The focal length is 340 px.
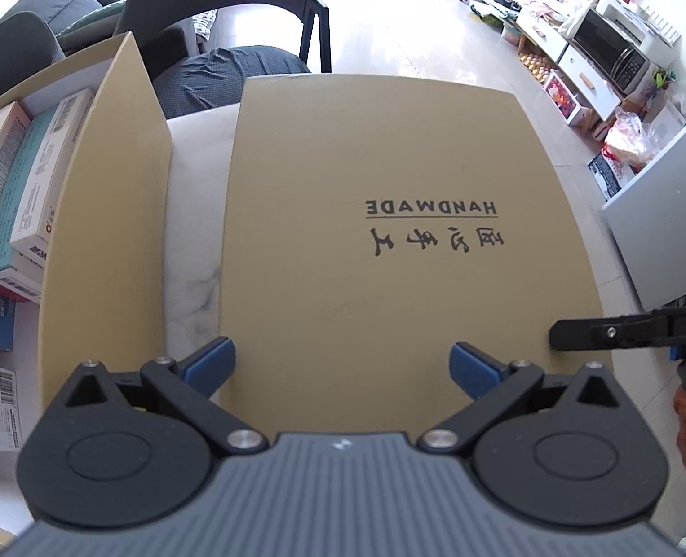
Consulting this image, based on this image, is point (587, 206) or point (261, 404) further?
point (587, 206)

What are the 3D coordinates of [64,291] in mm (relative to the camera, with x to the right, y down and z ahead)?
(-99, 6, 88)

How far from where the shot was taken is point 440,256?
18.3 cm

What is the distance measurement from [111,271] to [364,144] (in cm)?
17.0

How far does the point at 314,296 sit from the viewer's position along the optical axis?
17.2cm

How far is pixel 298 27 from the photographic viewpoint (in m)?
1.579

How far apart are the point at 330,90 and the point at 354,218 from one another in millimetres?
118

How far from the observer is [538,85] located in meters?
1.587

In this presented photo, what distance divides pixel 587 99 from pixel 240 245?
2025mm

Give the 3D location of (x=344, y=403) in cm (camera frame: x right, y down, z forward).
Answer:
(0.1, 5.9, 15.0)

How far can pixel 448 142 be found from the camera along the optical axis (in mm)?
216

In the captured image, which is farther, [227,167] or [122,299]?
[227,167]

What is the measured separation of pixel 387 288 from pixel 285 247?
5.9cm

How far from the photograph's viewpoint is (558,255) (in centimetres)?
19.6

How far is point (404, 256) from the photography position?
182 mm

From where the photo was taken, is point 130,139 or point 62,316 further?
point 130,139

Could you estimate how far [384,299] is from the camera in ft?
0.566

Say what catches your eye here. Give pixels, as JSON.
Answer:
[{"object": "microwave", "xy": [613, 53]}]
